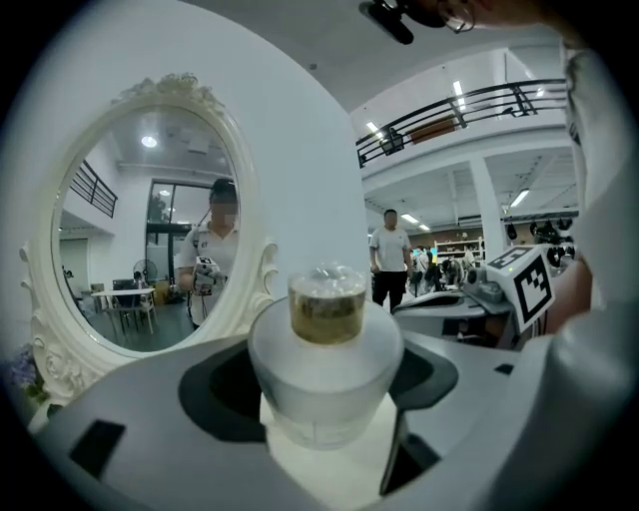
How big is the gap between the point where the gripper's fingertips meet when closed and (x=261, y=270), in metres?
0.249

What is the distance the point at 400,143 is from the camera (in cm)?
245.0

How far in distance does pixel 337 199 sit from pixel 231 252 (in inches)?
17.45

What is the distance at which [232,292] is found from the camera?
0.853 ft

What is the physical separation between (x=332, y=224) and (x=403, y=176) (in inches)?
105.25

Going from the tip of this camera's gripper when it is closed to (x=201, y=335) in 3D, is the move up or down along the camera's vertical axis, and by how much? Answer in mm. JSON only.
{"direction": "down", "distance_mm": 91}

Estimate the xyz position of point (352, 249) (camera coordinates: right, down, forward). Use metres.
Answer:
(0.135, -0.027, 0.620)

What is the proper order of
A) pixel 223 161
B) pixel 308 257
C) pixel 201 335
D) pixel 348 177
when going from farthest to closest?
pixel 348 177
pixel 308 257
pixel 223 161
pixel 201 335

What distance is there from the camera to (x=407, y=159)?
2159 mm

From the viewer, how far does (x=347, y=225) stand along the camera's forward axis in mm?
607

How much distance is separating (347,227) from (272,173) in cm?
35.4

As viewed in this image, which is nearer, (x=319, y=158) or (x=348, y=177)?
(x=319, y=158)

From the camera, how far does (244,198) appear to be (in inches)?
11.72

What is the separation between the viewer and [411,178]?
235.7 cm

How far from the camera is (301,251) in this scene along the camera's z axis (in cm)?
45.0

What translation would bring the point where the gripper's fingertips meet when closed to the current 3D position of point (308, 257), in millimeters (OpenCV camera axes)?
(-47, -46, 358)

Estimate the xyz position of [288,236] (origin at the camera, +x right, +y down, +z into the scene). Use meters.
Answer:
(-0.092, -0.055, 0.418)

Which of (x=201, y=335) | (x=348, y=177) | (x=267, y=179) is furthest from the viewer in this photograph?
(x=348, y=177)

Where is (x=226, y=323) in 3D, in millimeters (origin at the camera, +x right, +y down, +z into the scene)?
(-178, 129, 243)

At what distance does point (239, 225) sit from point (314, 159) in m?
0.380

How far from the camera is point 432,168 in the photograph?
6.483 ft

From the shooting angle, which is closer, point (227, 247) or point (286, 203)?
point (227, 247)

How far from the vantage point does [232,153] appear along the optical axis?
0.282 meters

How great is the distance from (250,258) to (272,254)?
2.42 inches

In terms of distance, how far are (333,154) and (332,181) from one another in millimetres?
138

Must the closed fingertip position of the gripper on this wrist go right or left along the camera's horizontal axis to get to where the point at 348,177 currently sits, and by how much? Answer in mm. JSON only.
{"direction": "right", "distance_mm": 120}

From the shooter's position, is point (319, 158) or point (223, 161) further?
point (319, 158)
